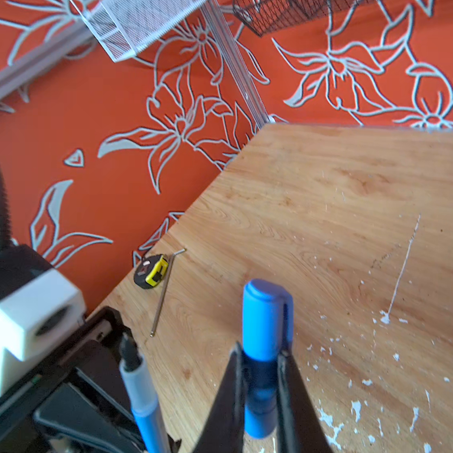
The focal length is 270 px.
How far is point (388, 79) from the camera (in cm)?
55.4
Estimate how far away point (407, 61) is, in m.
0.510
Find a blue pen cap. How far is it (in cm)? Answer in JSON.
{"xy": [268, 306], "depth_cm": 8.2}
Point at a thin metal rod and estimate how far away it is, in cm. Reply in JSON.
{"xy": [182, 251], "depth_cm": 64.1}
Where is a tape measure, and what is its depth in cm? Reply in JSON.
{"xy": [150, 271], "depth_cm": 59.5}
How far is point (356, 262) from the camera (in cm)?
42.5
